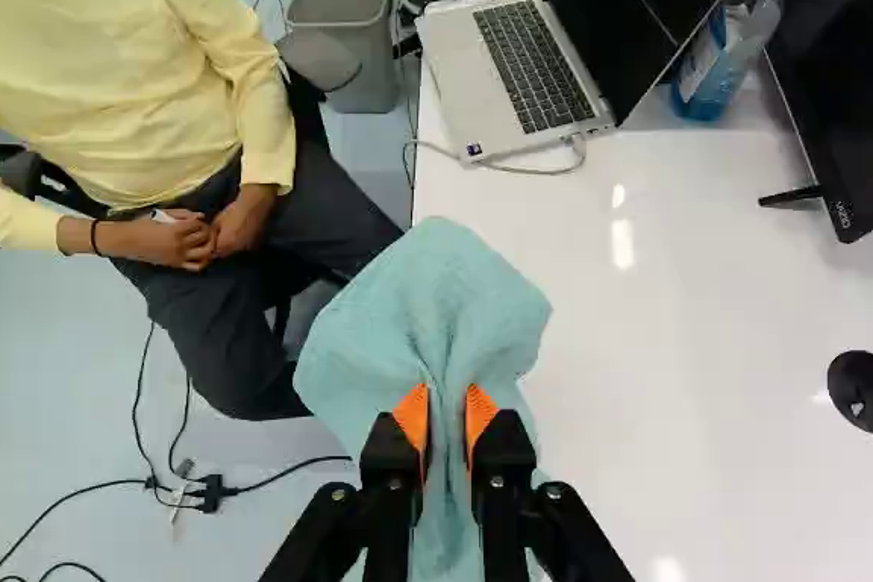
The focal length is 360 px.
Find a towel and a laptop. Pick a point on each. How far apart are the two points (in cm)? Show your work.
Towel: pixel (440, 314), depth: about 19.4 cm
Laptop: pixel (531, 71), depth: about 53.3 cm
Difference in the image plane: about 40.7 cm
Depth difference = 53.3 - 19.4 = 33.9 cm
Total distance = sqrt(difference in the image plane^2 + depth difference^2) = sqrt(40.7^2 + 33.9^2) = 53.0 cm
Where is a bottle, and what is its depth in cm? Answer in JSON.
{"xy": [726, 46], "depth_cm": 41.2}
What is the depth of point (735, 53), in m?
0.415
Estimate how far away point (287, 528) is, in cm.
107.7
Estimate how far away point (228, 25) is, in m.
0.614
